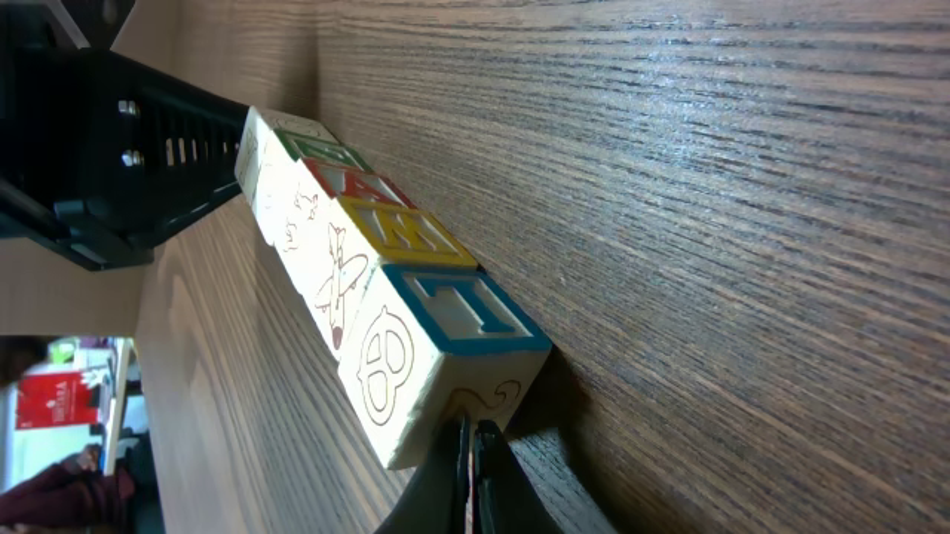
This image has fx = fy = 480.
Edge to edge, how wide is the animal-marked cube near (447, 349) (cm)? Maybe 4.2 cm.
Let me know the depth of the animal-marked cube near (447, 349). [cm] Roughly 8.4 cm from the viewpoint.
